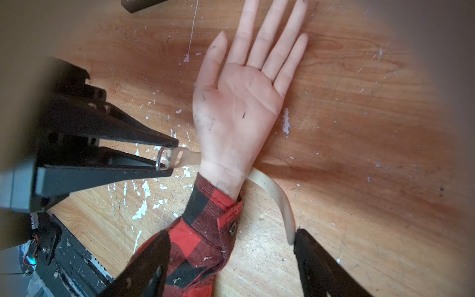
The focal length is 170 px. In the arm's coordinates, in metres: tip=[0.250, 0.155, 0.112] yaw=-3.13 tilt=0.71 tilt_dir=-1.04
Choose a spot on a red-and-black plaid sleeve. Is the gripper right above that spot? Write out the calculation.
Red-and-black plaid sleeve: at (201, 232)
Where the gripper would land: (268, 205)
Error right in the picture ≈ -0.048 m
Error up in the picture ≈ -0.016 m
Picture right, in the arm's axes = (cos(yaw), sin(yaw)) = (cos(-3.13), sin(-3.13)) = (-1.000, -0.012)
Picture up, in the arm's axes = (-sin(yaw), cos(yaw)) = (0.012, -1.000)
Move = error right * picture right + error up * picture up = -0.048 * (-1.000, -0.012) + (-0.016) * (0.012, -1.000) = (0.048, 0.017) m
Target = tip + move = (0.250, 0.155) + (0.048, 0.017) = (0.298, 0.172) m
Distance to move = sqrt(0.048^2 + 0.017^2) = 0.051 m
Lined up (within 0.02 m)? 0.051 >= 0.02, so no
